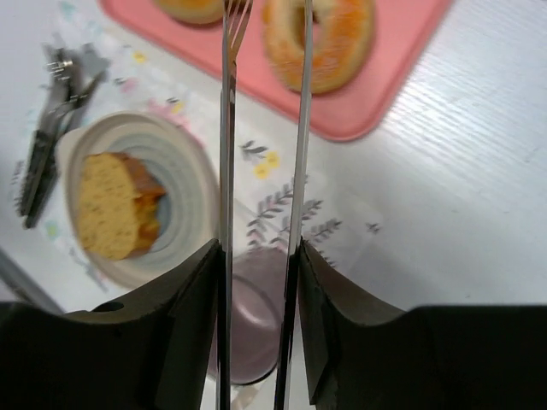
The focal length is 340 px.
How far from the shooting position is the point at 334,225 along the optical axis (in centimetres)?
28.8

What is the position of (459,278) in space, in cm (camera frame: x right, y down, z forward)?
(14.5, 5.3, 26.0)

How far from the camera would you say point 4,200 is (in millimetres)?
447

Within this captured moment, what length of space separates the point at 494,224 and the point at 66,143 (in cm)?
40.7

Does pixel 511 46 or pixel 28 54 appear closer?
pixel 511 46

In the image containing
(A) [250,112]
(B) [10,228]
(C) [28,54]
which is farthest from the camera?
(B) [10,228]

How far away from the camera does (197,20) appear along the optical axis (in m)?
0.282

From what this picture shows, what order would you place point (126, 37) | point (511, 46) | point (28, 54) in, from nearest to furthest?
point (511, 46)
point (126, 37)
point (28, 54)

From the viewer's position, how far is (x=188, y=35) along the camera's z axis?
0.307 metres

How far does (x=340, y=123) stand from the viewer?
271 millimetres

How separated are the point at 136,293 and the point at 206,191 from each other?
0.768 ft

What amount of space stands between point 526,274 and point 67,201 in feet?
1.429

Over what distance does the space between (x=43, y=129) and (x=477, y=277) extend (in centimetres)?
46.8

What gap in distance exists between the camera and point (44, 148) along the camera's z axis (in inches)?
15.17

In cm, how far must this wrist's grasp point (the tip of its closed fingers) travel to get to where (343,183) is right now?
15.1

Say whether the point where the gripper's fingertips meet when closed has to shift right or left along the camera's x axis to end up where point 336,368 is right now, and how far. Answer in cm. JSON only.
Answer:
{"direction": "right", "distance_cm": 1.8}

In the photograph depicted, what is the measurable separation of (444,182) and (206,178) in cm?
20.3

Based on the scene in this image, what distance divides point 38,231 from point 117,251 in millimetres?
173

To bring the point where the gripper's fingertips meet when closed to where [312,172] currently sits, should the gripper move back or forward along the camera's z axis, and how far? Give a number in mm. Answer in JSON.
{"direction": "forward", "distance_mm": 139}

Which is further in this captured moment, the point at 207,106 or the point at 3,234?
the point at 3,234

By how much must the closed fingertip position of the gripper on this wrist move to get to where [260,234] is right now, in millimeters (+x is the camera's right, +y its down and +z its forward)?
(-6, 6, 165)

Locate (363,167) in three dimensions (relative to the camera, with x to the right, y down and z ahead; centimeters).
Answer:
(7.3, -3.4, 27.3)

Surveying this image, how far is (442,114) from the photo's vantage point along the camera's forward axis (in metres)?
0.247

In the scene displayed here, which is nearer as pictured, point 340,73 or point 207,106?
point 340,73

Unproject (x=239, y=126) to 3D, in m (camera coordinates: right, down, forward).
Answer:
(-0.031, -0.076, 0.305)

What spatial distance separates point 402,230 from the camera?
27.0cm

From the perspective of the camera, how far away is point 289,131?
29.0 centimetres
